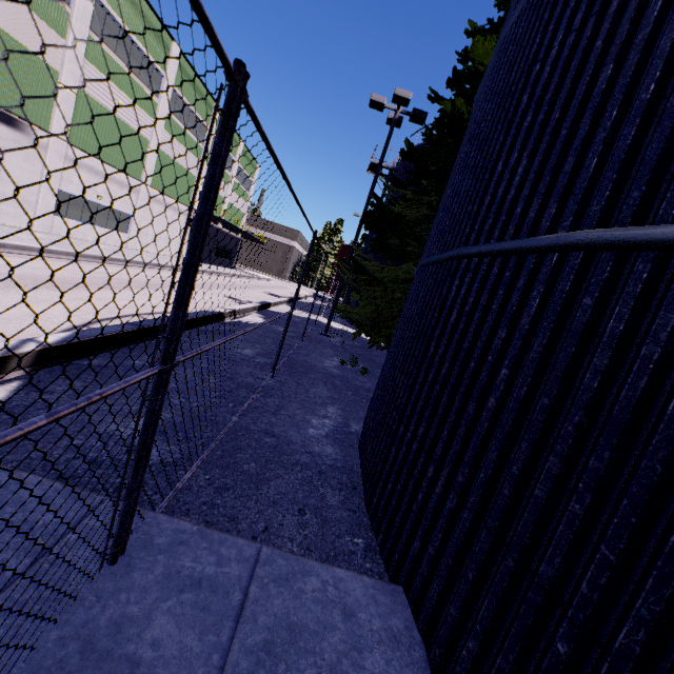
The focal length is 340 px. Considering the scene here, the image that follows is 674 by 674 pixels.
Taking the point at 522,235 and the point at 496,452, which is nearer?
the point at 496,452

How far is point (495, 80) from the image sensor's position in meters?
4.14

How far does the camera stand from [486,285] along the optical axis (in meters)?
2.78

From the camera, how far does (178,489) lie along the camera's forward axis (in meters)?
3.00

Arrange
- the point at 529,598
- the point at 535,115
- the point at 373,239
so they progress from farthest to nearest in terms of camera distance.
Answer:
the point at 373,239, the point at 535,115, the point at 529,598

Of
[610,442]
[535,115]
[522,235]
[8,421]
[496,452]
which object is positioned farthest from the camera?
[8,421]

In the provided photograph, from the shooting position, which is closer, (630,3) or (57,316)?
(630,3)

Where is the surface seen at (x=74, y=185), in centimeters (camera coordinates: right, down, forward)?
(-1552, -893, 1991)

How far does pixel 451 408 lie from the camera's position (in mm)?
2754

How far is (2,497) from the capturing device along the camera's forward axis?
2338 mm

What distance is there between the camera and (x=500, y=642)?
5.98 ft

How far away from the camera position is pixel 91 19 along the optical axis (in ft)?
57.4

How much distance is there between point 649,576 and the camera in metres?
1.35

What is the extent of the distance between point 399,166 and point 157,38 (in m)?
18.3

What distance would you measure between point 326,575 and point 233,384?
4.08 m

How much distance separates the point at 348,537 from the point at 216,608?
1.47 metres

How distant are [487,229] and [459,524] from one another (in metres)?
2.41

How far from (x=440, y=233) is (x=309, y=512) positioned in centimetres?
367

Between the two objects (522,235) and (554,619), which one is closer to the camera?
(554,619)

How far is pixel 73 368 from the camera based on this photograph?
213 inches

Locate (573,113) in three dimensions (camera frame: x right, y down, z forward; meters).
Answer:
(1.66, -1.57, 2.36)

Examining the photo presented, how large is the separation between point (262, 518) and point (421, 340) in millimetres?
2379

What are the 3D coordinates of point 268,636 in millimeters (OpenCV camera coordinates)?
(-412, 1790, 2014)
